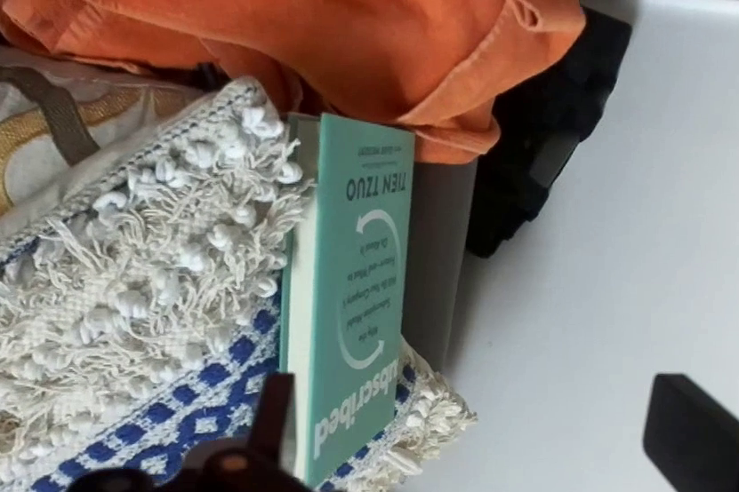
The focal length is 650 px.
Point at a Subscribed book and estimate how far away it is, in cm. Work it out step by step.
Location: (364, 283)
Edge pixels: (331, 475), (353, 120)
Apparent size = √((353 - 331)² + (475 - 120)²) = 356 px
True size ≈ 23.8 cm
Depth = focal length · true size / apparent size = 650 · 23.8 / 356 = 43.5 cm
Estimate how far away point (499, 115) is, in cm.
100.2
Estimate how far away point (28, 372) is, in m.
0.347
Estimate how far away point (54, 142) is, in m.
0.396
